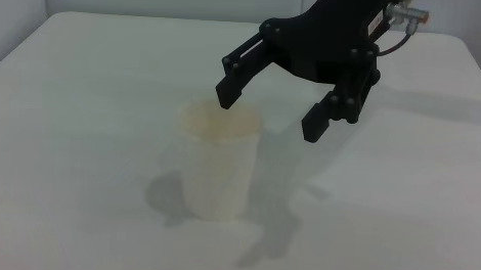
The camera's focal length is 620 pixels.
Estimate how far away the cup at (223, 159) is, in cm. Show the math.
Real span ≈ 5.8 cm
Opposite edges: (183, 159), (256, 159)
Span in pixels = 256 − 183 = 73 px
Distance = focal length × real span / span in pixels = 620 × 5.8 / 73 = 49.3 cm
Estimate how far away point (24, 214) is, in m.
0.518
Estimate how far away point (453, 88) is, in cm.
74.3
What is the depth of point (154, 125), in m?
0.655
